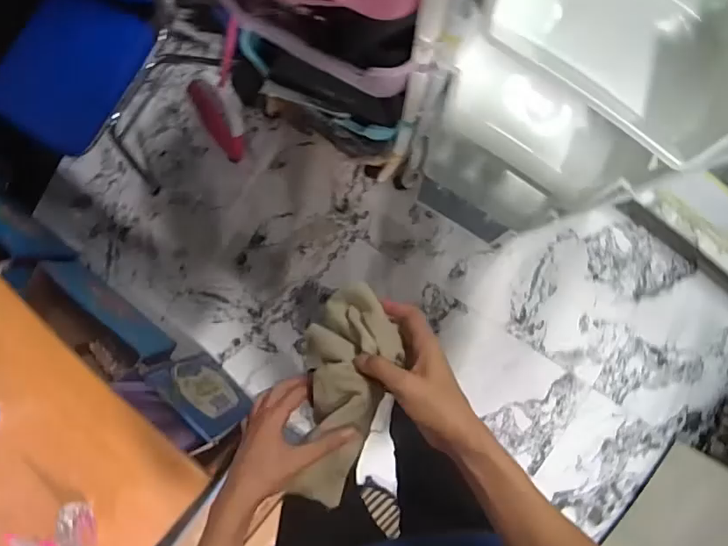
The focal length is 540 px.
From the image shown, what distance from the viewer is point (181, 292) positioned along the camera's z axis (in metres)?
1.643

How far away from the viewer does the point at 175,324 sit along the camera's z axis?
1.651m

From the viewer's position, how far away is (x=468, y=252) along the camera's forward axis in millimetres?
1592

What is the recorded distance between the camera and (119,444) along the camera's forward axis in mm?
791

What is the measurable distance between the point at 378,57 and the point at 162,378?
908mm

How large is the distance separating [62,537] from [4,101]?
1.130 metres

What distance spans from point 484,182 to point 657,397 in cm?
106.4

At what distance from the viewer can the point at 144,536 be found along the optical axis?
2.580ft

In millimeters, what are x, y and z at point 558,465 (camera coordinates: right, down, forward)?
(647, 616, 1603)

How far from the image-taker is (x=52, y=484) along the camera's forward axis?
814 millimetres

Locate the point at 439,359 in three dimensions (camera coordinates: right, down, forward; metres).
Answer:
(0.076, 0.086, 0.536)

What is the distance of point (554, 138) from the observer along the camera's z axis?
0.873 meters

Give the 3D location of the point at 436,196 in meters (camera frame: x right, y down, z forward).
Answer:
(0.210, -0.217, 1.537)

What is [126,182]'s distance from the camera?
162.5 centimetres

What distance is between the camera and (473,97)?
91.7 cm
